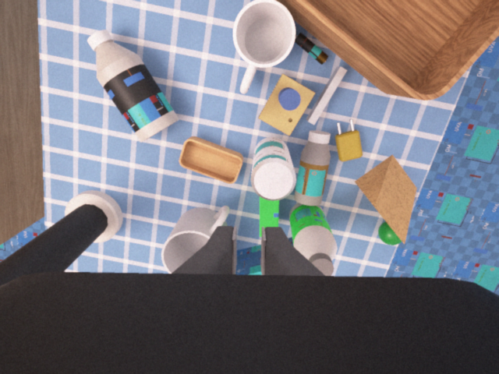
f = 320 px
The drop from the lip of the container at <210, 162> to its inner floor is 2.1 cm.
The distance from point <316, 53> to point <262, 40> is 7.6 cm.
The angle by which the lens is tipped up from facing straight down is 20°.
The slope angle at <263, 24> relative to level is 0°.
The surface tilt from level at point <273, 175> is 0°.
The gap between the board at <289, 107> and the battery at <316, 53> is 3.6 cm.
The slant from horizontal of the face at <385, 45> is 0°.
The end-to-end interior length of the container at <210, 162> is 8.7 cm.
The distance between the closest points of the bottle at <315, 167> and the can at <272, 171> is 1.7 cm.
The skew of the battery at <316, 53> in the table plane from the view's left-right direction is 37°.
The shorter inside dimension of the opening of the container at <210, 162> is 4.1 cm.
